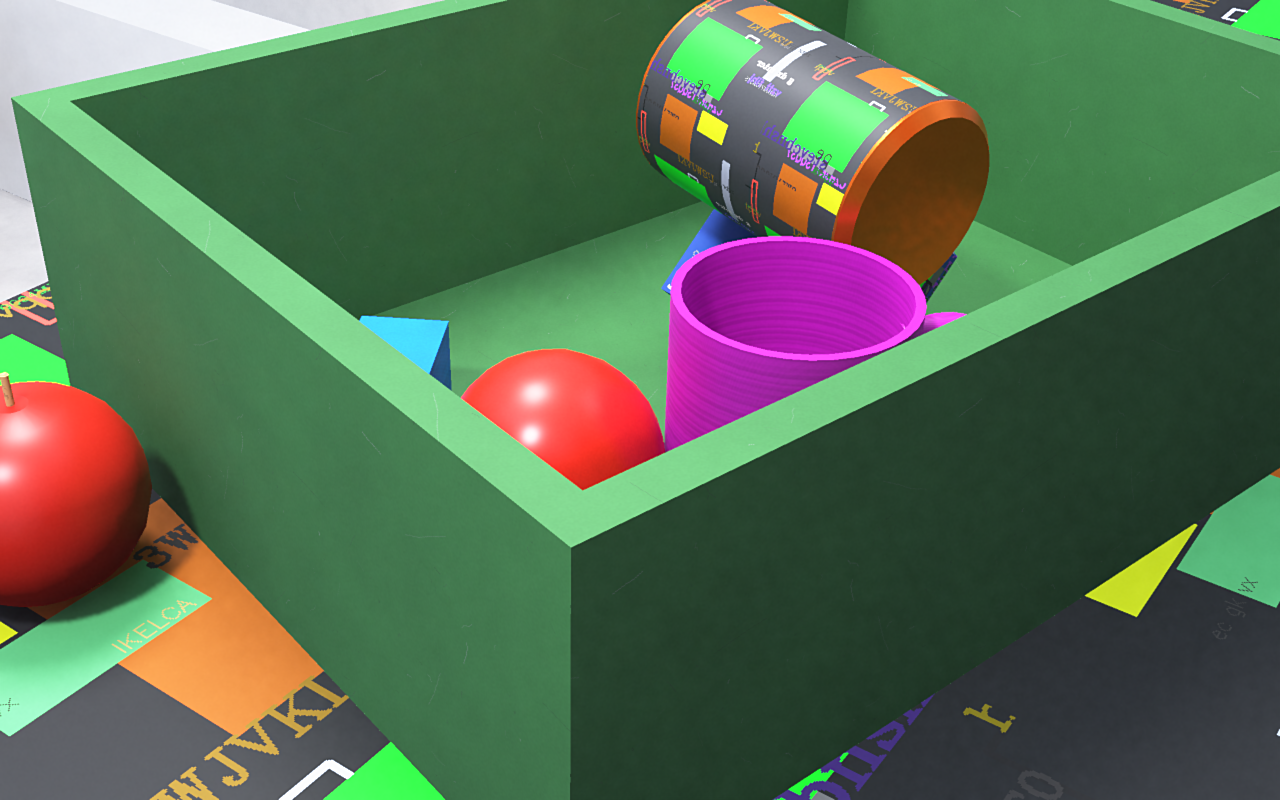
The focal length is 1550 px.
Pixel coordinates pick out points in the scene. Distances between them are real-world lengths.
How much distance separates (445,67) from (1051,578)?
29.8cm

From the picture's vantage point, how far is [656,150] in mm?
559

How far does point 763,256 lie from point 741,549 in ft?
0.518

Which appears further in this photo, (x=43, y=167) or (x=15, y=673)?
(x=43, y=167)

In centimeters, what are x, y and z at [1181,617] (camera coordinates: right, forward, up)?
(17.0, 48.6, -6.8)

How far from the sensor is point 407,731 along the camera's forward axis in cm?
42.0

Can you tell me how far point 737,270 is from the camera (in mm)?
490

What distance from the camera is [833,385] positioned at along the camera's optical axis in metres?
0.370

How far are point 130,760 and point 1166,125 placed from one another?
0.453 metres

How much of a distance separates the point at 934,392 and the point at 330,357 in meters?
0.148

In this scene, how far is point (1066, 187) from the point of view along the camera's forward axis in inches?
26.29

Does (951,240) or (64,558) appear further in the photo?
(951,240)

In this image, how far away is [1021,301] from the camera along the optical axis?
0.408 m

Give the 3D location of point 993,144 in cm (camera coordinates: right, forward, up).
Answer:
(15.8, 69.1, 11.4)

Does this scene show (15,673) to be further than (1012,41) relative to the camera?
No

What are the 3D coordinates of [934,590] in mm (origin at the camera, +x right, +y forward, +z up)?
(81, 426, -52)

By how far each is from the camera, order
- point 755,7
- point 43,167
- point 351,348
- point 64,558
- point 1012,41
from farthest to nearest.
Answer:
point 1012,41 > point 755,7 > point 43,167 > point 64,558 > point 351,348

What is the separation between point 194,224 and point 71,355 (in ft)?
0.480

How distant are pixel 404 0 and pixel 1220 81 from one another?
4.654 feet

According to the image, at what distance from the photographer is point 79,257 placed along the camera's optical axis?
0.506 m

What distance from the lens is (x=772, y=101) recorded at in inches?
20.24

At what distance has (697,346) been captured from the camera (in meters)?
0.443

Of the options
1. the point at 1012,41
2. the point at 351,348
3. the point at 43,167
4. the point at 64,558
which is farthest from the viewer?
the point at 1012,41
